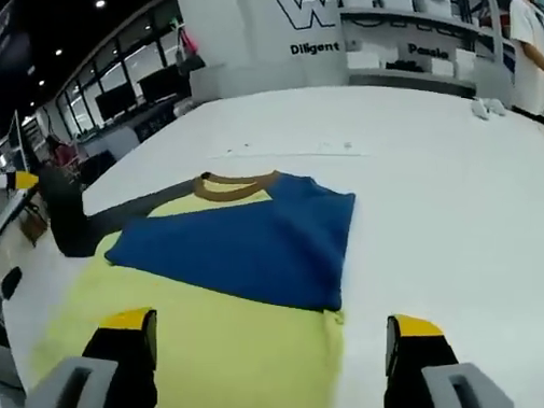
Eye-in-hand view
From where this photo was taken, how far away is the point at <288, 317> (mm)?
156
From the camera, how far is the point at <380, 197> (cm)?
23.3
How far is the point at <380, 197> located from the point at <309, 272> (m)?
0.124
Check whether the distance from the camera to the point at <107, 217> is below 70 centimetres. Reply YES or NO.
YES
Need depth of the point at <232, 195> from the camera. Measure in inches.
11.6
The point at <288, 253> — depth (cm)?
19.7
